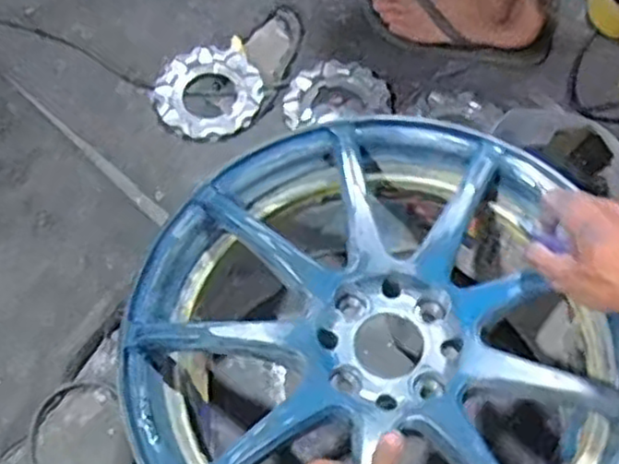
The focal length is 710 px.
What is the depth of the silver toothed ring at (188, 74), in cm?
91.1
